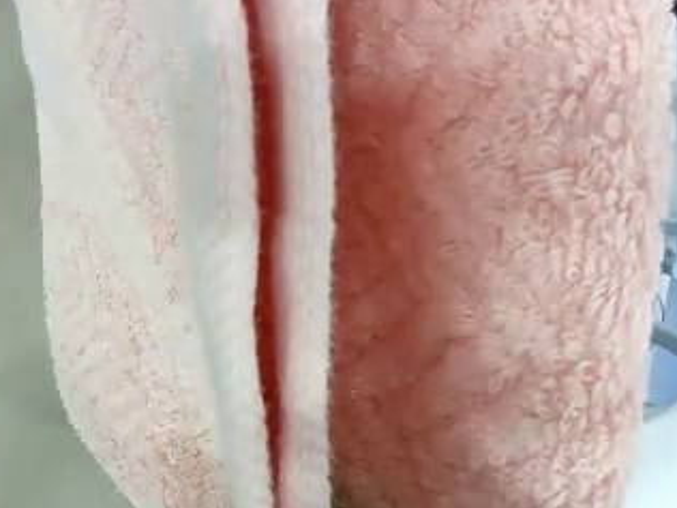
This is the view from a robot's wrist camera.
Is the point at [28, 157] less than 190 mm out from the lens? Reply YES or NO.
NO
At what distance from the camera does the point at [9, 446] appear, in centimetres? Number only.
50.3
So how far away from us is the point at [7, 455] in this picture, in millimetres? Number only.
505
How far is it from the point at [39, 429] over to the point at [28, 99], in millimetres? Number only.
232
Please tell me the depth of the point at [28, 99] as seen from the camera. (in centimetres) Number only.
44.3
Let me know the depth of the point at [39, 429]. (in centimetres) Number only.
50.9
